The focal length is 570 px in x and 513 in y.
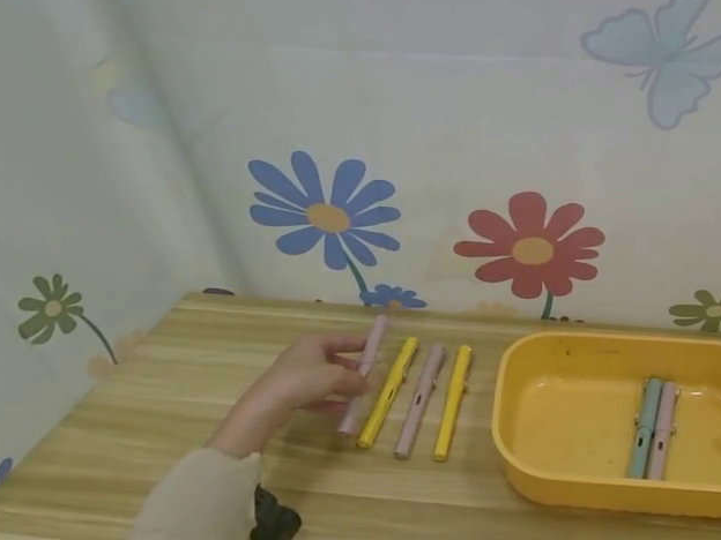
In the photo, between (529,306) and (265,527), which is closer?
(265,527)

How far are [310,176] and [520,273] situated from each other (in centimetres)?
23.5

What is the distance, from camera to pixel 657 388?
0.494m

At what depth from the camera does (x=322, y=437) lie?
1.762 feet

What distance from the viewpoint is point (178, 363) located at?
0.640 m

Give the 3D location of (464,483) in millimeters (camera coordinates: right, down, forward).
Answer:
(84, 191, 469)

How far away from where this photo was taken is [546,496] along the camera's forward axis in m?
0.432

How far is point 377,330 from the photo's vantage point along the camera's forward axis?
570 millimetres

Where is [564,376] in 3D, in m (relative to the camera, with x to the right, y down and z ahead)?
(0.188, 0.112, 0.512)

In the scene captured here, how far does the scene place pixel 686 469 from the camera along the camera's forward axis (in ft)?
1.528

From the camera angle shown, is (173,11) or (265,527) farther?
(173,11)

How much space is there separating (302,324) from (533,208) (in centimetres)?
29.7

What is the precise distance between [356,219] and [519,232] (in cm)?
16.3

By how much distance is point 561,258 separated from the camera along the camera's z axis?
0.552 meters

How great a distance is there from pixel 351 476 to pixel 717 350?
13.61 inches

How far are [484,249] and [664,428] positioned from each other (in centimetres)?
25.1

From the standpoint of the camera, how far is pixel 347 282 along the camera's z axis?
66.7cm

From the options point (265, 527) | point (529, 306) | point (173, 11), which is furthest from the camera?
point (529, 306)

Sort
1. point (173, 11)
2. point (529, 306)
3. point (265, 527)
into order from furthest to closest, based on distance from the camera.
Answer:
point (529, 306), point (173, 11), point (265, 527)

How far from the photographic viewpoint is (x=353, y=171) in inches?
21.23

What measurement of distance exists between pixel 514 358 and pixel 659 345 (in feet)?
0.455

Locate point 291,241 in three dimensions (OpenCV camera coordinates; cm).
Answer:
(-6.8, -3.4, 63.6)
